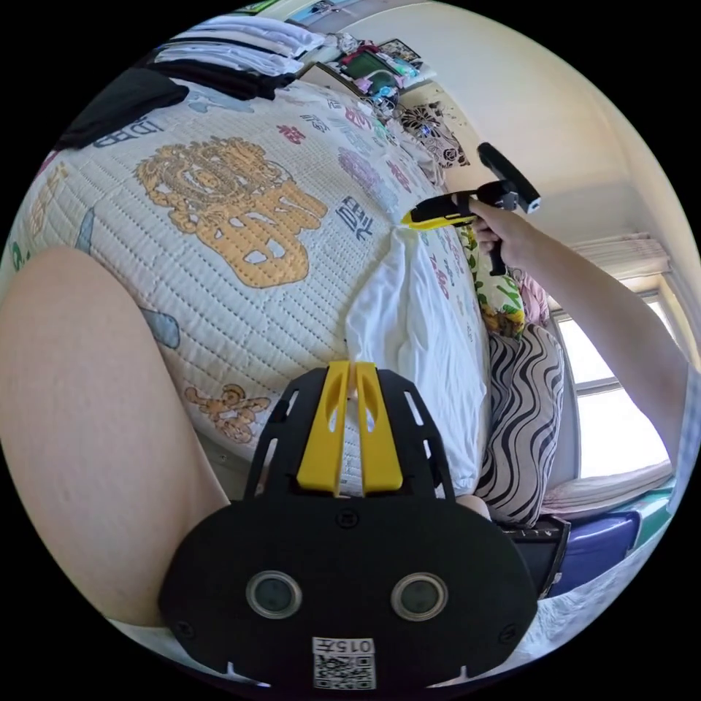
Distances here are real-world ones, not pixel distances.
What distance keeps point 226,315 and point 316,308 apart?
0.070 m

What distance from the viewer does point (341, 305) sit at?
179 millimetres

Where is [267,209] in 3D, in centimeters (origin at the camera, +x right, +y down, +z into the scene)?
(-7.2, -12.2, 13.5)

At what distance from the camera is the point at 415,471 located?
0.203 ft

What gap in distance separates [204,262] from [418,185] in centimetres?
82.5

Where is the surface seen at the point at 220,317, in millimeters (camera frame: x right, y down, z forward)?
(-75, -22, 99)

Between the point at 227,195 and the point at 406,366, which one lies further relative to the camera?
the point at 406,366

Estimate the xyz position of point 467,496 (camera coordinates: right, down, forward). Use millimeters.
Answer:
(287, 353, 399)

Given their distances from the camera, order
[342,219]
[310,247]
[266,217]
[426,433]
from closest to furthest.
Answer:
[426,433] → [266,217] → [310,247] → [342,219]

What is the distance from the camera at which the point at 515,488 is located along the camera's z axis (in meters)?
0.432

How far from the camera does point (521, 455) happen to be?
48.9cm

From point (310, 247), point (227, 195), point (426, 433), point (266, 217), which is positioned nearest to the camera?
point (426, 433)

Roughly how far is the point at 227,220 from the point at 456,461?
451 mm

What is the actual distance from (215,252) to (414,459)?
0.147 metres

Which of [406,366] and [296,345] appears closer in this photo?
[296,345]

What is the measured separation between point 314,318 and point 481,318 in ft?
3.351

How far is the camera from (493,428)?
2.287ft

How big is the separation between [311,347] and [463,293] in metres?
0.621

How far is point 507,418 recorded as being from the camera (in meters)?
0.609

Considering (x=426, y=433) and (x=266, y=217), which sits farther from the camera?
(x=266, y=217)

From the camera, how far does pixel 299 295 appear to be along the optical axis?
14.5 centimetres

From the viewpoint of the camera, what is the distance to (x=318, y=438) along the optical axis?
0.075 meters

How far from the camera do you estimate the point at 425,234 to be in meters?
0.415
